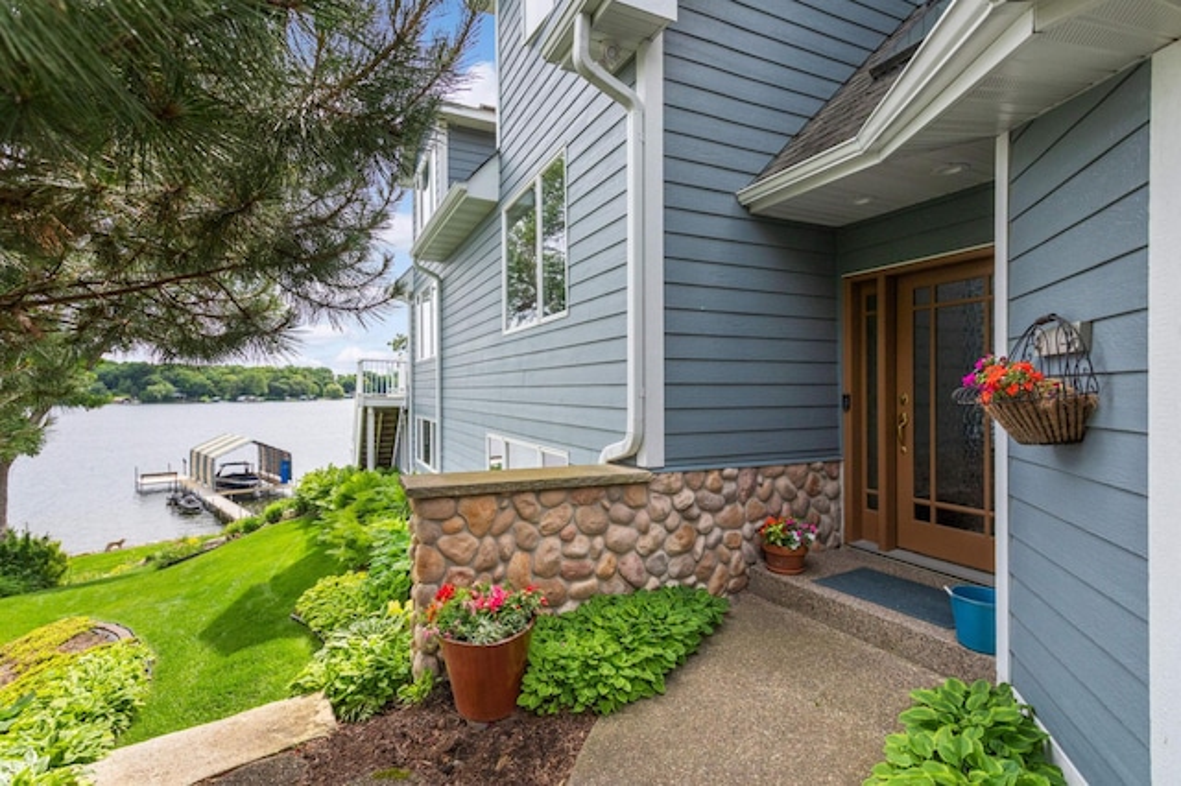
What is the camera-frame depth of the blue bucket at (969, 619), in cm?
278.1
